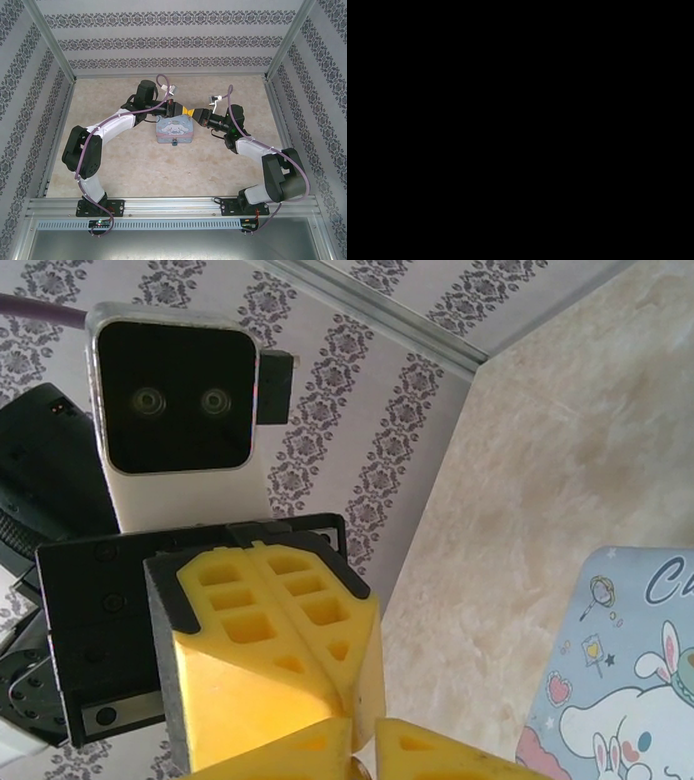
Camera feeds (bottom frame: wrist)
Along the approach direction, how far must the gripper still advance to reach the cartoon-printed tin box near [663, 703] in inches? Just the number. 3.2
side-to-side offset of the cartoon-printed tin box near [663, 703] from fingertips
Use inches. Just the number. Use signs: + is right. 4.7
